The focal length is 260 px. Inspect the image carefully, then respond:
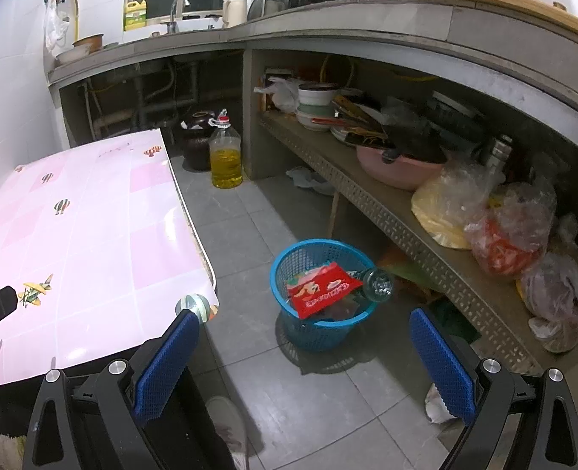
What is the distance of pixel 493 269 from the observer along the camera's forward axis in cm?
35.6

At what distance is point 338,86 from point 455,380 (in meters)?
0.964

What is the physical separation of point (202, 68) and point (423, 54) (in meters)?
1.416

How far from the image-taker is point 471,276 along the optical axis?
15.00 inches

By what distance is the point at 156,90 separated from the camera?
124.3cm

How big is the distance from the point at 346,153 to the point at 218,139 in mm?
664

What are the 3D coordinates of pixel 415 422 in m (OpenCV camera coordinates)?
(0.312, 0.476, 0.477)

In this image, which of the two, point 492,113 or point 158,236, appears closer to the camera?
point 158,236

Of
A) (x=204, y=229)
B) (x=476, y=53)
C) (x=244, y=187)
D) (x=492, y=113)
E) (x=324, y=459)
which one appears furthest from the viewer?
(x=244, y=187)

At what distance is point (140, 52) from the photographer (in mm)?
839

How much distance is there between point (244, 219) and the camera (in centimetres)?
107.3

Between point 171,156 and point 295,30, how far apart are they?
129.2cm

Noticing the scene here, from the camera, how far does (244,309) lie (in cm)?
74.7

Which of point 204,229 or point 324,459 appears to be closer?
point 324,459

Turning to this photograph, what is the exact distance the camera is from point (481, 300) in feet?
1.132

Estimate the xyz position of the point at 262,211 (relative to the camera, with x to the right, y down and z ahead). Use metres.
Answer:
(-0.112, -0.099, 1.118)

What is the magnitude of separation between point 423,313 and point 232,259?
843 mm

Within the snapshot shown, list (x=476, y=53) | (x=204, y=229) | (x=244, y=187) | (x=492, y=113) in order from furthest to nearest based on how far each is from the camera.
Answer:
(x=244, y=187) → (x=204, y=229) → (x=492, y=113) → (x=476, y=53)

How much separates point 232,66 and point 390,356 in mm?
1674

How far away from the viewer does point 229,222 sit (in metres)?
1.052

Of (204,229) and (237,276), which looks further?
(204,229)

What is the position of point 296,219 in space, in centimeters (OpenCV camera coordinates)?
(2.9, -6.2, 108.0)

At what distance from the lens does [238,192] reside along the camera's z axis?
1.225 m
